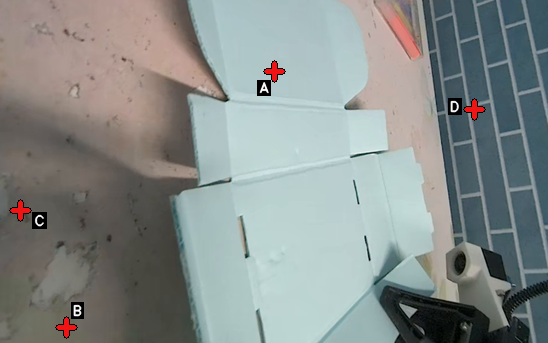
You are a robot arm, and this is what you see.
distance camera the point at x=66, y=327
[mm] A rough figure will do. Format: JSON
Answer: {"value_mm": 140}
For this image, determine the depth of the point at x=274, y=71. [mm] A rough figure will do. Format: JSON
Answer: {"value_mm": 245}
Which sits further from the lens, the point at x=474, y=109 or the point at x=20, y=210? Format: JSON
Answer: {"value": "point at x=474, y=109"}
